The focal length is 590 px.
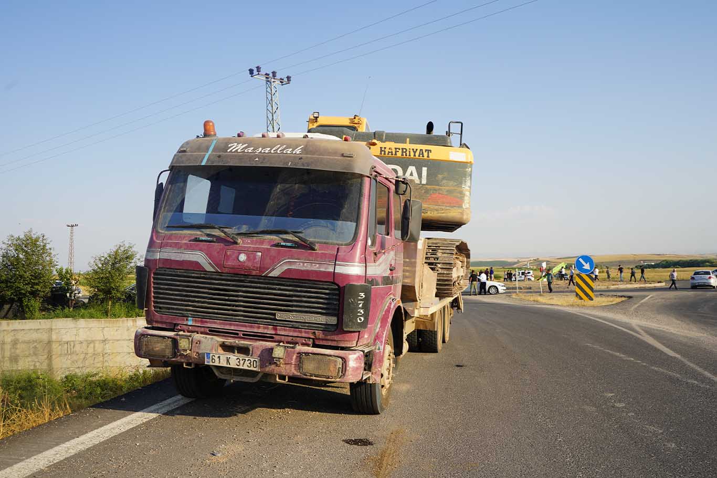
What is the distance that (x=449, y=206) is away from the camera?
9.99 meters

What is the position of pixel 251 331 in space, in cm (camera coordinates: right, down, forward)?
(-94, 82, 517)

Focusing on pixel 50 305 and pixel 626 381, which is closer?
pixel 626 381

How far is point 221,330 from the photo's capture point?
5.27m

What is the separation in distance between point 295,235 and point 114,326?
13.9 m

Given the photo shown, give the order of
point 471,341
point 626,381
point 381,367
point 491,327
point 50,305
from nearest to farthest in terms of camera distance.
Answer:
1. point 381,367
2. point 626,381
3. point 471,341
4. point 491,327
5. point 50,305

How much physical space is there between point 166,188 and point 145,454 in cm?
261

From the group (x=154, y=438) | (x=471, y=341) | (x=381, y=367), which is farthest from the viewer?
(x=471, y=341)

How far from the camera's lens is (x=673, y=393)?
704 centimetres

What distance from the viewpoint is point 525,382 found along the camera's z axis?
7.68 metres

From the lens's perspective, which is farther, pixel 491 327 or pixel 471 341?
pixel 491 327

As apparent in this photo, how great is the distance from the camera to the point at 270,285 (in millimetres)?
5148

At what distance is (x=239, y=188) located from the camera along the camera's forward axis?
5648mm

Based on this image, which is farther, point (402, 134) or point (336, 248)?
point (402, 134)

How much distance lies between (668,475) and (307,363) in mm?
2824

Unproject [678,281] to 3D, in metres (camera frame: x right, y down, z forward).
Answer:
(32.66, 4.37, 59.78)

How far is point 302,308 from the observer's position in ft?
16.7

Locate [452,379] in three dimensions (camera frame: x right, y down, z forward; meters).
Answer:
(1.27, 1.89, 7.87)

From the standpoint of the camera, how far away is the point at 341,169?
5469 millimetres

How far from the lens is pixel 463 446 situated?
4.80 metres

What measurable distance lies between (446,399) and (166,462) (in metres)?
3.40

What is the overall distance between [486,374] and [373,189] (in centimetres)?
388

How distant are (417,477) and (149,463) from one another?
74.1 inches
